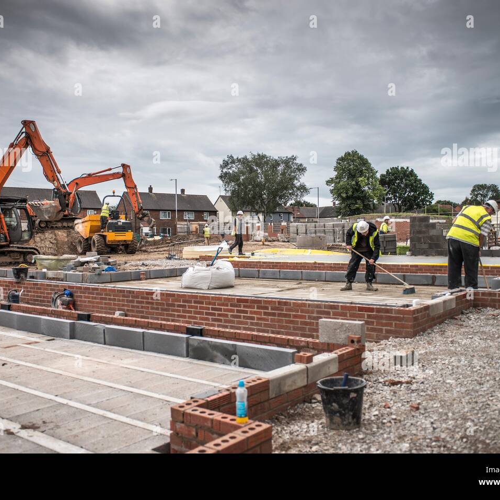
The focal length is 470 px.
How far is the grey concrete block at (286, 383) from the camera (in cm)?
360.4
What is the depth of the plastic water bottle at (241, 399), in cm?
284.6
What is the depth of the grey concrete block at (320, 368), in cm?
399.6
